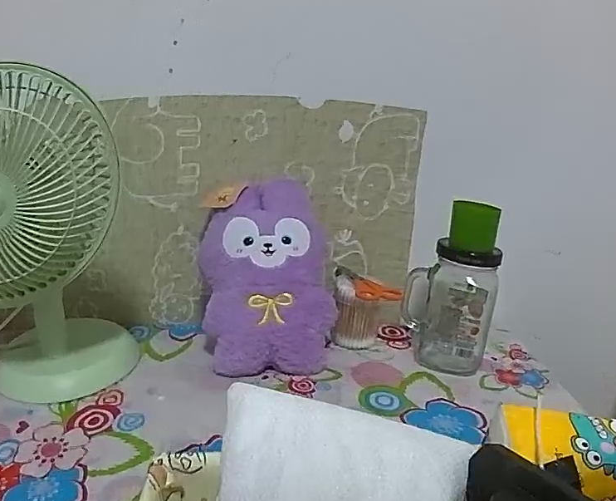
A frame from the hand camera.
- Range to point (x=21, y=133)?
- About 35.2 centimeters
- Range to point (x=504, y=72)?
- About 60.4 centimeters
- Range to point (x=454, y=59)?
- About 59.4 centimeters
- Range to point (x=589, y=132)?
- About 63.5 centimeters
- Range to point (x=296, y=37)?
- About 56.9 centimeters
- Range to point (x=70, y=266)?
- About 41.6 centimeters
